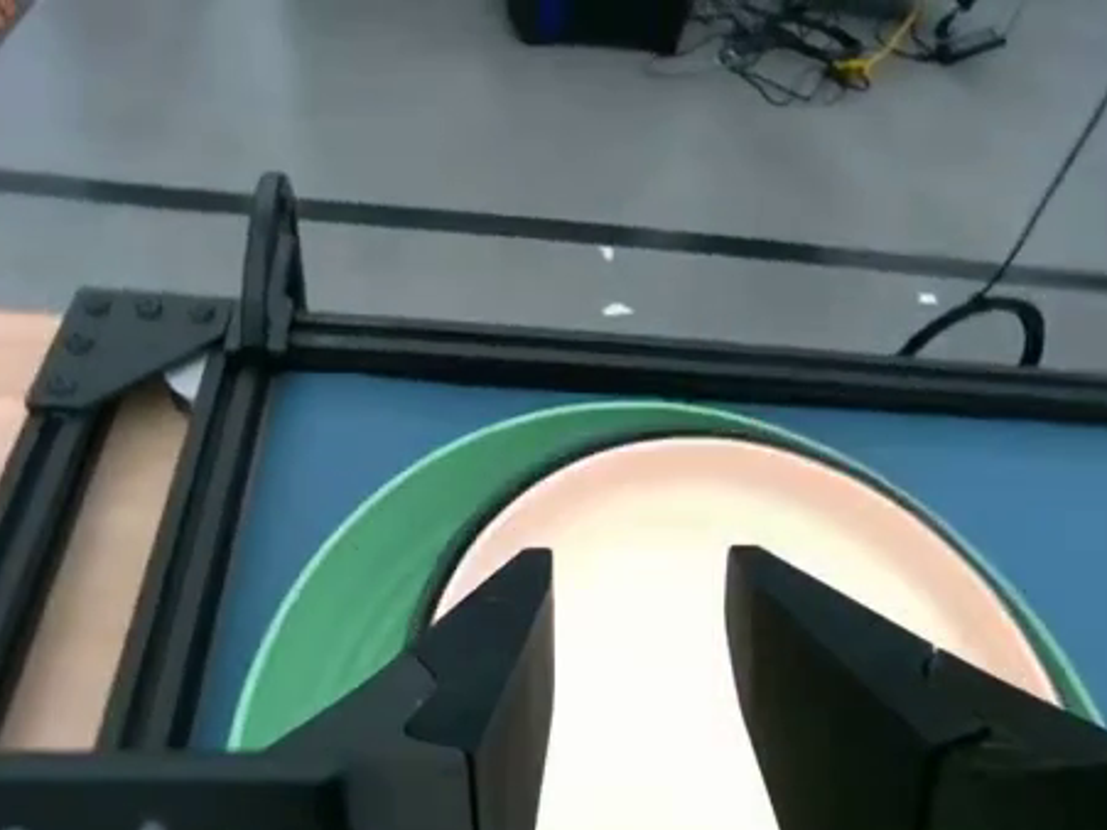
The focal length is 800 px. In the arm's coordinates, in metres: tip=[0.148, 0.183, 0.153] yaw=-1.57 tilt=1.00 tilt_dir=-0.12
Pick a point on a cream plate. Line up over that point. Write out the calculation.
Cream plate: pixel (627, 531)
Going straight down, the gripper lands at: (498, 826)
Offset right in the picture ≈ 0.034 m
Offset up in the picture ≈ 0.085 m
Picture right, in the arm's axes = (cos(yaw), sin(yaw)) = (cos(-1.57), sin(-1.57)) = (0.001, -1.000)
Picture up, in the arm's axes = (-sin(yaw), cos(yaw)) = (1.000, 0.001)
Move = offset right * picture right + offset up * picture up = 0.034 * (0.001, -1.000) + 0.085 * (1.000, 0.001) = (0.085, -0.034) m
Goal = tip + move = (0.148, 0.183) + (0.085, -0.034) = (0.233, 0.149) m
Distance to move = sqrt(0.085^2 + (-0.034)^2) = 0.092 m
Lined up already (within 0.02 m)? 0.092 >= 0.02, so no
